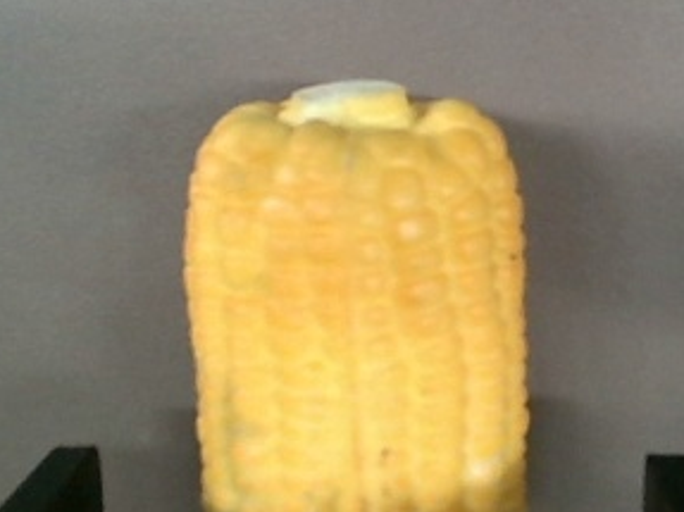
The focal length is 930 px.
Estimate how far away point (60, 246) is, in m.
0.17
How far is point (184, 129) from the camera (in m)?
0.16
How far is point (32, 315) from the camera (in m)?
0.17
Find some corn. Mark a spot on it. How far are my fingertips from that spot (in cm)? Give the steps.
Where the fingertips would meet: at (381, 475), depth ≈ 16.4 cm
Corn: at (353, 272), depth ≈ 12.4 cm
Ahead = object depth - fingertip depth = 12.4 - 16.4 = -4.0 cm
Right of the fingertips ≈ -0.1 cm
Down from the fingertips ≈ -4.2 cm
Total distance = √(ahead² + right² + down²) = √((-4.0)² + (-0.1)² + (-4.2)²) = 5.8 cm
